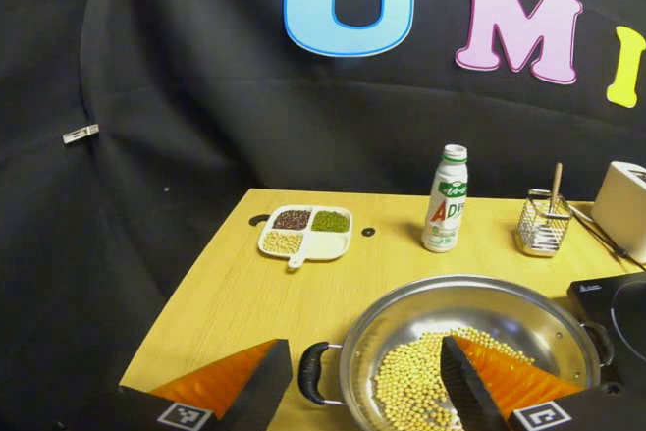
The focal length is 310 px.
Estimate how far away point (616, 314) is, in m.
0.307
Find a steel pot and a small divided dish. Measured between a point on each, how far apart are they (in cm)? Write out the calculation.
Steel pot: at (438, 303), depth ≈ 37.2 cm
Small divided dish: at (290, 240), depth ≈ 53.4 cm
Difference across the image ≈ 23.5 cm
Depth difference = 53.4 − 37.2 = 16.2 cm
Distance = √(difference across the image² + depth difference²) = √(23.5² + 16.2²) = 28.5 cm
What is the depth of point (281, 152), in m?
0.709
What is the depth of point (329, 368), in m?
0.321
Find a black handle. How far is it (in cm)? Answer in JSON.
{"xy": [311, 357], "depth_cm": 25.8}
